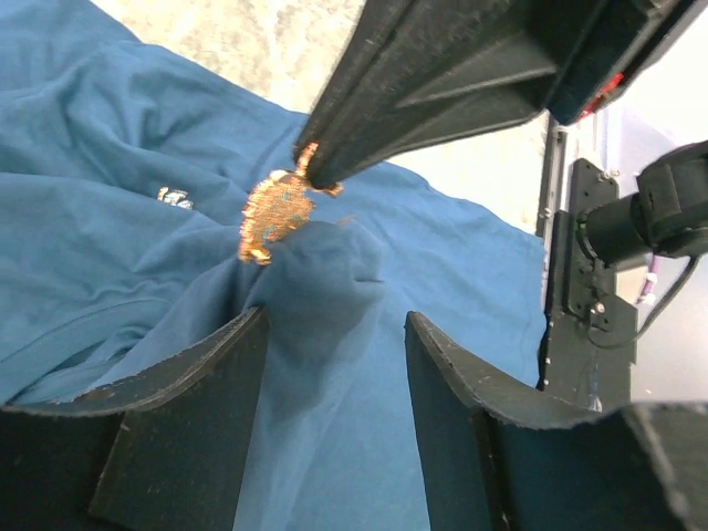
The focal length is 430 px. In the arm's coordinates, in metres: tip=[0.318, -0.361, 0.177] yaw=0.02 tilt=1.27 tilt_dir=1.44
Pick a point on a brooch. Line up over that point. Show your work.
Brooch: at (279, 207)
Spot straight below the gripper: (312, 332)
Offset right in the image ≈ -0.026 m
Offset up in the image ≈ 0.029 m
Image right, in the arm's axes = (cos(yaw), sin(yaw)) = (cos(0.02), sin(0.02)) = (1.000, 0.020)
Image up, in the arm's axes = (-sin(yaw), cos(yaw)) = (-0.020, 1.000)
Move = offset right · image right + offset up · image up = -0.026 · (1.000, 0.020) + 0.029 · (-0.020, 1.000) = (-0.027, 0.028) m
New position = tip + move = (0.318, -0.361) + (-0.027, 0.028) = (0.291, -0.333) m
Distance to move = √((-0.027)² + 0.028²) = 0.039 m
Lined up before the move (within 0.02 m)? 0.039 ≥ 0.02, so no
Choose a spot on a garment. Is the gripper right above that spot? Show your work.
Garment: at (118, 277)
Spot straight below the gripper: (312, 332)
Offset right in the image ≈ -0.082 m
Offset up in the image ≈ 0.046 m
Image right, in the arm's axes = (cos(yaw), sin(yaw)) = (cos(0.02), sin(0.02)) = (1.000, 0.020)
Image up, in the arm's axes = (-sin(yaw), cos(yaw)) = (-0.020, 1.000)
Move = offset right · image right + offset up · image up = -0.082 · (1.000, 0.020) + 0.046 · (-0.020, 1.000) = (-0.083, 0.044) m
New position = tip + move = (0.318, -0.361) + (-0.083, 0.044) = (0.235, -0.317) m
Distance to move = √((-0.083)² + 0.044²) = 0.094 m
Lined up (within 0.02 m)? 0.094 ≥ 0.02, so no
